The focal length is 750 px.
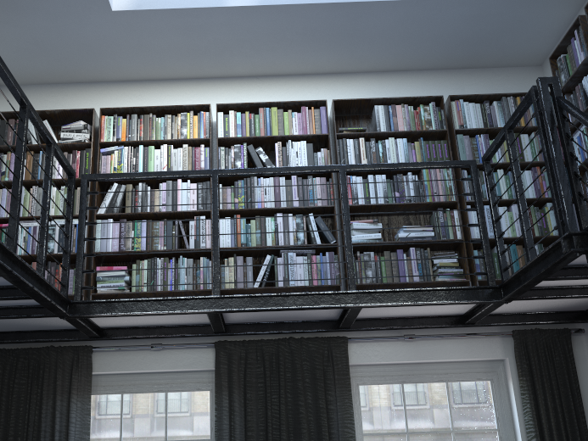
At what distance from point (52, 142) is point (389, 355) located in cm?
279

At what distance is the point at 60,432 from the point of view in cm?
513

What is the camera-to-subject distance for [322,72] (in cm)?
613

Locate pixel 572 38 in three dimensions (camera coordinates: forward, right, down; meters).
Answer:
(5.00, 1.84, -1.21)

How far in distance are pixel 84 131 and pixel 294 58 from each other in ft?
5.70

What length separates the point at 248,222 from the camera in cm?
574

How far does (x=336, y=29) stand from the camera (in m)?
5.50

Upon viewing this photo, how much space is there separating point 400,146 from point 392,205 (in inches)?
19.0

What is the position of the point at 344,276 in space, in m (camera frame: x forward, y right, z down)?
(5.49, 0.36, 0.39)

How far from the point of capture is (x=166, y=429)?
5406 mm

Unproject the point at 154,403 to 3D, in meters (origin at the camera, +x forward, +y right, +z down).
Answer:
(5.47, -1.00, 1.30)

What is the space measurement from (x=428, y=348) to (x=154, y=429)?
202cm

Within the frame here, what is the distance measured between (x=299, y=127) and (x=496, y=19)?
1.66m

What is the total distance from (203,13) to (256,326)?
226 centimetres

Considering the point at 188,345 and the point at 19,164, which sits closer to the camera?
the point at 19,164

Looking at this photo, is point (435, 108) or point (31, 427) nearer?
point (31, 427)

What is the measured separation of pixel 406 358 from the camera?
216 inches

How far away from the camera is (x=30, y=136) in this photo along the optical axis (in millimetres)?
5614

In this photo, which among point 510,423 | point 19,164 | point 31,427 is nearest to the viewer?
point 19,164

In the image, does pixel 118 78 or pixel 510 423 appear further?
pixel 118 78

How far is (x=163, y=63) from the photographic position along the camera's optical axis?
5823 mm

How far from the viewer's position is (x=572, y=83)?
509cm

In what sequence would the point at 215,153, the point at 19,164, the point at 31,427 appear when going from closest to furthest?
the point at 19,164
the point at 31,427
the point at 215,153
